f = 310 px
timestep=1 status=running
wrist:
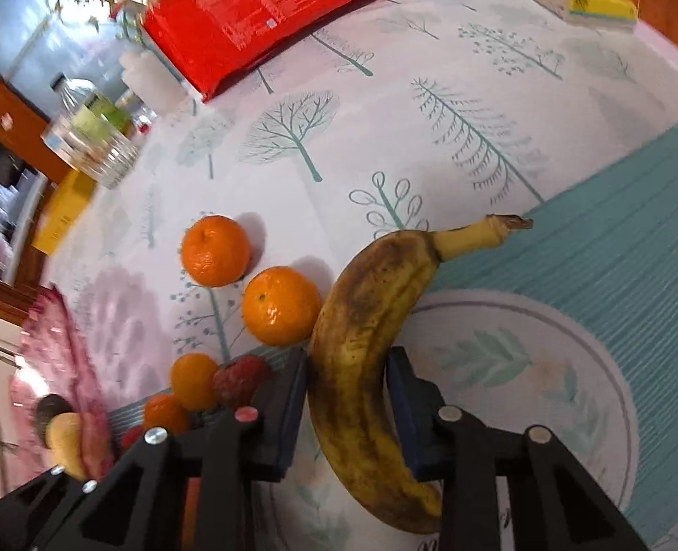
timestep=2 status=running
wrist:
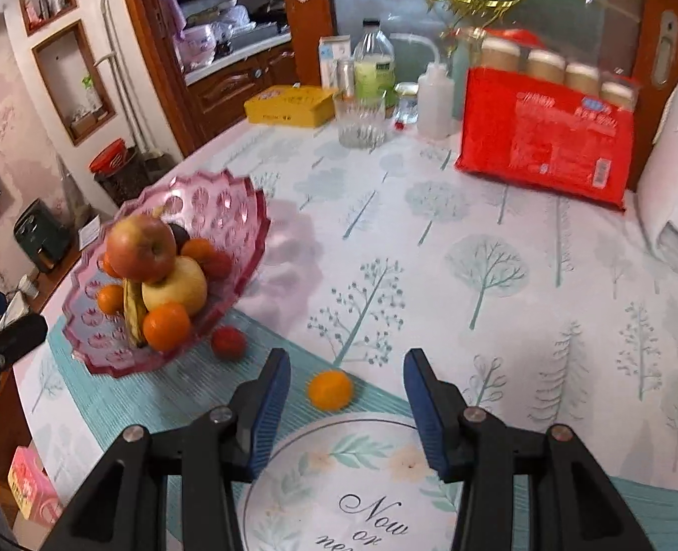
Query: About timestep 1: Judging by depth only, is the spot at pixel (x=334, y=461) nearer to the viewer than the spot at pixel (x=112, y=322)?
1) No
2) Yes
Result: 2)
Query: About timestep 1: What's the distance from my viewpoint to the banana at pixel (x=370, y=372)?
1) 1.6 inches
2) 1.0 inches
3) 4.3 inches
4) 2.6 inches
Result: 3)
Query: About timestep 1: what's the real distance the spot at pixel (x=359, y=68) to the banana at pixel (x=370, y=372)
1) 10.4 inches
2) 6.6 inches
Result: 1)
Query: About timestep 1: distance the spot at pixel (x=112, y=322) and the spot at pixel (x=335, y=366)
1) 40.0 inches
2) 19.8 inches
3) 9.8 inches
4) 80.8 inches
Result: 3)
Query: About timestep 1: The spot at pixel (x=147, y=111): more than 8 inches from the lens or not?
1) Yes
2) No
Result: 1)
